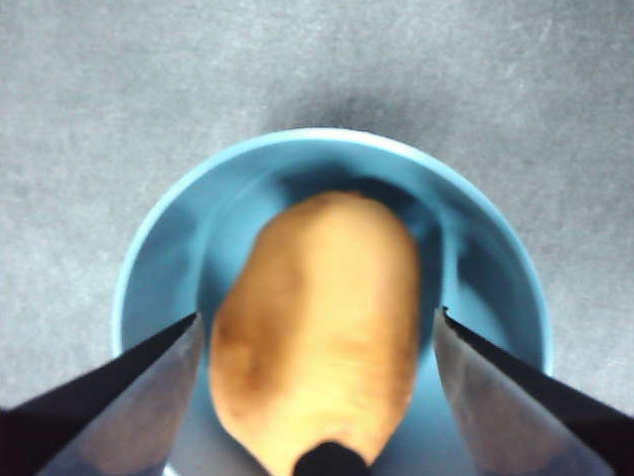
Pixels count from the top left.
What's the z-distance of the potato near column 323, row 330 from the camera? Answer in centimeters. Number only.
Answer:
11.8
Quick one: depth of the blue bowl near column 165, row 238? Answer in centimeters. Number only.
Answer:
13.8
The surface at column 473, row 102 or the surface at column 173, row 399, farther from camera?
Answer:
surface at column 473, row 102
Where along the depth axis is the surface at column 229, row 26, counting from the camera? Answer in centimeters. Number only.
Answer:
17.5
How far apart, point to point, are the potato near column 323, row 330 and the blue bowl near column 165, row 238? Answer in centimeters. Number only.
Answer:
5.6
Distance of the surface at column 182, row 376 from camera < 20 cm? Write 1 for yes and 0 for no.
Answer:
1
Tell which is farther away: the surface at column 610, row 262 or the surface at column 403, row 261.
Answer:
surface at column 610, row 262
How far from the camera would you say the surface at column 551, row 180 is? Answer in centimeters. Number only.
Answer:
16.4
